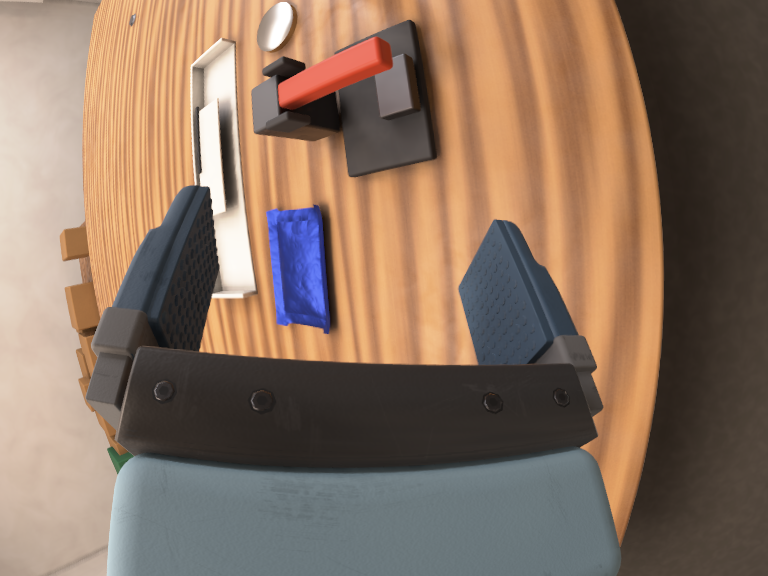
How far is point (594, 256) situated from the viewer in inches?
12.83

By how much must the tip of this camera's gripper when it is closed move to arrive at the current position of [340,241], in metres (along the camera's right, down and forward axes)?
(-0.047, -0.046, 0.369)

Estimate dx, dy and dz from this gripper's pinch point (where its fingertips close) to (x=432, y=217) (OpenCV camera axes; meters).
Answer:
(0.067, -0.064, 0.288)

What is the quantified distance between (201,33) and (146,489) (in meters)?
0.894

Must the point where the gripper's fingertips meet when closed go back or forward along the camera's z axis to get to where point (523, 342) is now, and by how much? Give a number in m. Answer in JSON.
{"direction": "back", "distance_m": 0.026}

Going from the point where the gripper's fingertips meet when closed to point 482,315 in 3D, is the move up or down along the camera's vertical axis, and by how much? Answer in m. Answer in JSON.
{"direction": "down", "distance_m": 0.026}

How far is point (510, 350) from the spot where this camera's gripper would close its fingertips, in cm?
6.5

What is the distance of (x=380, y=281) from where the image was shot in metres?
0.474

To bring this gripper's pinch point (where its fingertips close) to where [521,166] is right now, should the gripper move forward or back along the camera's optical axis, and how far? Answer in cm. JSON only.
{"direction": "forward", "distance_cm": 22.0}

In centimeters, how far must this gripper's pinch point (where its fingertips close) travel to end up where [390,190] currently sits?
32.8

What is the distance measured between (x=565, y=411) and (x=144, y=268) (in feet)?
0.335

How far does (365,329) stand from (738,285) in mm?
1041

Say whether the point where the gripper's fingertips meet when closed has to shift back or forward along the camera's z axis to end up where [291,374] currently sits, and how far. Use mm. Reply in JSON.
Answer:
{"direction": "back", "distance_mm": 66}

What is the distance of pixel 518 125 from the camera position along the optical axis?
341 mm

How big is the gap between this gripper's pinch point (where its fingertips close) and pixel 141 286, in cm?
7.3

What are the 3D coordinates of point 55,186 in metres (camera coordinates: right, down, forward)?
(-2.468, -0.763, 1.984)

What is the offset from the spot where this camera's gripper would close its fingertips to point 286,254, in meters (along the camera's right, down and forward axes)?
(-0.133, -0.034, 0.415)

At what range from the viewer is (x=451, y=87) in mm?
371

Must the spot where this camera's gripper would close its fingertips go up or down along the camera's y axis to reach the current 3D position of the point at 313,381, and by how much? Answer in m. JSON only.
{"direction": "down", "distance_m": 0.033}

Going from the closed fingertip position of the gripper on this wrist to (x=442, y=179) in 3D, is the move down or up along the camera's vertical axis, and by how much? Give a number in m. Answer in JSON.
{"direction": "up", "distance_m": 0.104}
